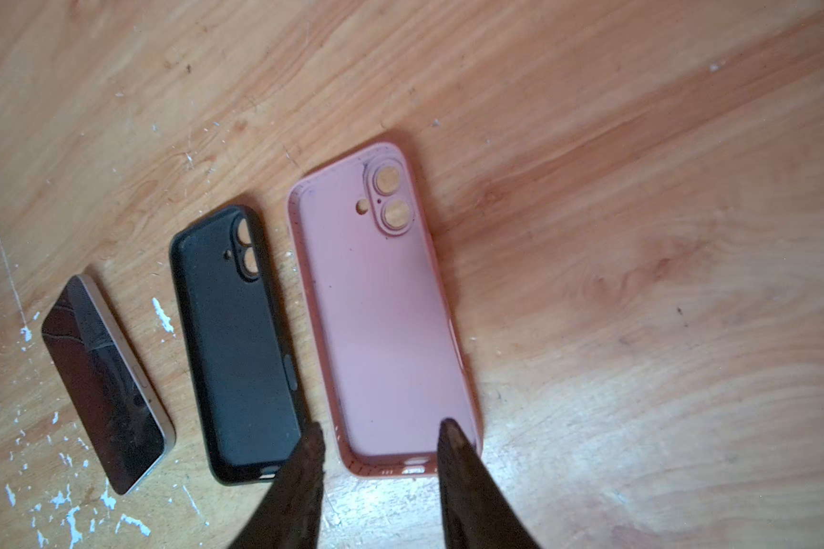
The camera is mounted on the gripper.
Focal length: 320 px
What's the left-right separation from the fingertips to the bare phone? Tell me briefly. Just about 8.1 inches left.
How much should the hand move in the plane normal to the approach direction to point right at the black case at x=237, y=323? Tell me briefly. You'd move 3.6 inches left and 1.4 inches down.
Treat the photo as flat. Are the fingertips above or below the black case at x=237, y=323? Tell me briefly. The fingertips appear below the black case at x=237, y=323 in the photo.
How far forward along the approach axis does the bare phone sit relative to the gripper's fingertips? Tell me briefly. 4.1 inches more.
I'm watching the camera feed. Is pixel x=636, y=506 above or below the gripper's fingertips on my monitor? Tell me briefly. Pixel x=636, y=506 appears below the gripper's fingertips in the 2D image.
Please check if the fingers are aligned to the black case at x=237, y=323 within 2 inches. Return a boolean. False
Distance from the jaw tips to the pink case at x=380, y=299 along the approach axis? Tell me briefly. Estimated 3.1 inches.
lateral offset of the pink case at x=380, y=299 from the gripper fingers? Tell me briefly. Approximately 0.1 inches left.
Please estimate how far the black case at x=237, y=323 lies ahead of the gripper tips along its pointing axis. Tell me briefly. 3.8 inches along the approach axis.
